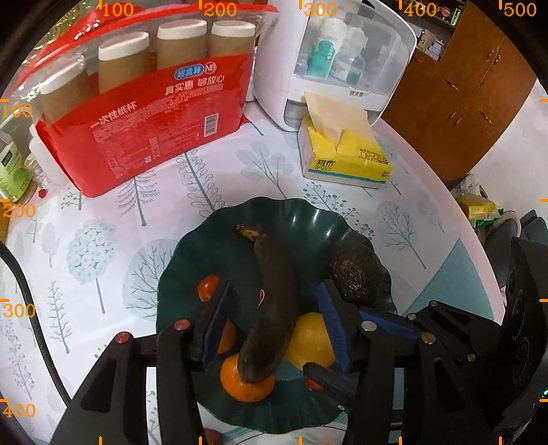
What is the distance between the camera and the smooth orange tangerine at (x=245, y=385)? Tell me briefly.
In this image, the depth of the smooth orange tangerine at (x=245, y=385) is roughly 12.8 cm.
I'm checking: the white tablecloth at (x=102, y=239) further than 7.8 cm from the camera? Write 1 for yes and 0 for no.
1
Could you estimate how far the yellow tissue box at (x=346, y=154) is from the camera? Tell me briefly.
The depth of the yellow tissue box at (x=346, y=154) is 25.5 cm.
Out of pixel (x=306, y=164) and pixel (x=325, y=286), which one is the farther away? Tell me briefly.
Of the two, pixel (x=306, y=164) and pixel (x=325, y=286), the farther is pixel (x=306, y=164).
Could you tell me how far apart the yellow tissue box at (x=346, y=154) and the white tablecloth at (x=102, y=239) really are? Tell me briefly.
From the yellow tissue box at (x=346, y=154) to the white tablecloth at (x=102, y=239) it is 33.0 cm.
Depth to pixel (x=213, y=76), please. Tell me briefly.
The estimated depth of pixel (x=213, y=76) from the camera is 18.8 cm.
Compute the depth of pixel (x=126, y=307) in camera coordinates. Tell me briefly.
The camera sees pixel (x=126, y=307) at a depth of 16.8 cm.
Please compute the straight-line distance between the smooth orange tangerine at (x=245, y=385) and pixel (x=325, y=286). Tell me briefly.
Going straight from the smooth orange tangerine at (x=245, y=385) to pixel (x=325, y=286) covers 10.1 cm.
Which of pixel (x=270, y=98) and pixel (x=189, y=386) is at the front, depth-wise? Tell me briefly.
For pixel (x=270, y=98) versus pixel (x=189, y=386), closer to the camera is pixel (x=189, y=386).
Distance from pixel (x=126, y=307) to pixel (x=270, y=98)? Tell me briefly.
As the crow flies, pixel (x=270, y=98) to pixel (x=126, y=307) is 35.7 cm.
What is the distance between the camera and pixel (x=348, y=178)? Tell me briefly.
Pixel (x=348, y=178) is at a depth of 28.7 cm.
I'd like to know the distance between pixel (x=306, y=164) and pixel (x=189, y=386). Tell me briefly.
The distance of pixel (x=306, y=164) from pixel (x=189, y=386) is about 27.7 cm.
